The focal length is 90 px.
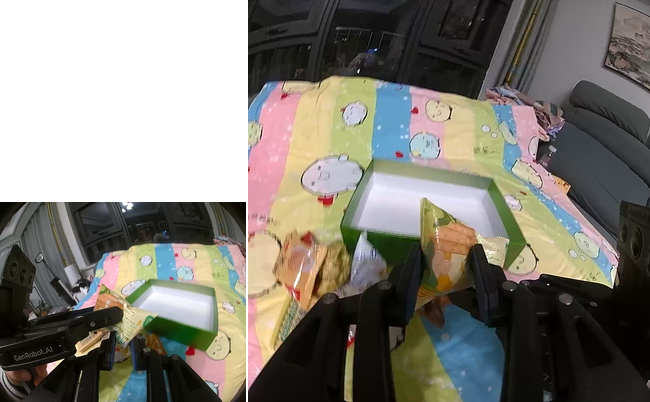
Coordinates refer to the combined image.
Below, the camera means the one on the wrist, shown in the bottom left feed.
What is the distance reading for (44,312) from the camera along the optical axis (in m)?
1.638

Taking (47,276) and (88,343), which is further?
(47,276)

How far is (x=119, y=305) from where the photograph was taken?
0.356 ft

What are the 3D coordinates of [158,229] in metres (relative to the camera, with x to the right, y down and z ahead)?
(0.449, -0.964, 0.813)

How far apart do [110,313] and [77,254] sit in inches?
56.12

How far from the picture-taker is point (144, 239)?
96.9cm

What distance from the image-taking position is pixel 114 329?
111 millimetres

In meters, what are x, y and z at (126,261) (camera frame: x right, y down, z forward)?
(0.025, -0.296, 0.560)

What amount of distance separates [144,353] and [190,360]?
17.6 centimetres

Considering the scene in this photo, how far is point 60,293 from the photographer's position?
3.833 ft

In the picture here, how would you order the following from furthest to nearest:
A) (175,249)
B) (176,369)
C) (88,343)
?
1. (175,249)
2. (88,343)
3. (176,369)

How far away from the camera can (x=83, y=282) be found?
2.225 ft

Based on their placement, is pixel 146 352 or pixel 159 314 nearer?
pixel 146 352

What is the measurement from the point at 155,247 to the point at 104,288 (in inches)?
22.46

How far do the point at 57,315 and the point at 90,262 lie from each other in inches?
55.72

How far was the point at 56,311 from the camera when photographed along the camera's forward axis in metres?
1.642

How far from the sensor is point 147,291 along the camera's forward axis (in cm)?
37.5
